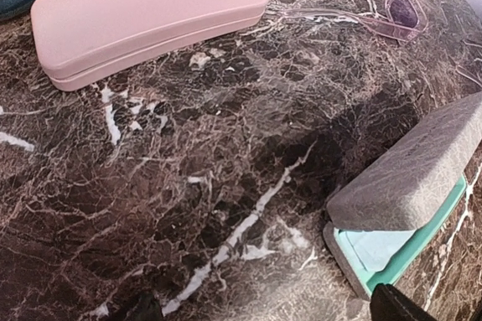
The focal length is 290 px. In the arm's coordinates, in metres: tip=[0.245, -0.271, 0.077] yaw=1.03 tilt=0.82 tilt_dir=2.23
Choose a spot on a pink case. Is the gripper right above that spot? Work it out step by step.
Pink case: at (111, 21)
Spot straight below the gripper: (225, 284)
Offset right in the picture: about -0.082 m
Offset up in the picture: about 0.142 m
Picture right, in the arm's axes = (cos(yaw), sin(yaw)) = (cos(1.03), sin(1.03)) = (0.515, 0.857)
Picture up, in the arm's axes = (-sin(yaw), cos(yaw)) = (-0.857, 0.515)
Move = offset right * picture right + offset up * picture up = -0.082 * (0.515, 0.857) + 0.142 * (-0.857, 0.515) = (-0.164, 0.003) m
New position = tip + move = (0.245, -0.271) + (-0.164, 0.003) = (0.081, -0.268) m
Distance to move = sqrt((-0.164)^2 + 0.003^2) = 0.164 m
Lined up (within 0.02 m)? 0.164 >= 0.02, so no
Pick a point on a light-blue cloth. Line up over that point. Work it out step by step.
Light-blue cloth: at (375, 247)
Spot straight below the gripper: (225, 284)
Offset right in the picture: about 0.107 m
Offset up in the picture: about 0.016 m
Picture right, in the arm's axes = (cos(yaw), sin(yaw)) = (cos(1.03), sin(1.03)) = (0.515, 0.857)
Picture up, in the arm's axes = (-sin(yaw), cos(yaw)) = (-0.857, 0.515)
Move = offset right * picture right + offset up * picture up = 0.107 * (0.515, 0.857) + 0.016 * (-0.857, 0.515) = (0.041, 0.100) m
New position = tip + move = (0.245, -0.271) + (0.041, 0.100) = (0.286, -0.171) m
Distance to move = sqrt(0.041^2 + 0.100^2) = 0.108 m
Lined up to begin with (within 0.02 m)? 0.108 >= 0.02, so no
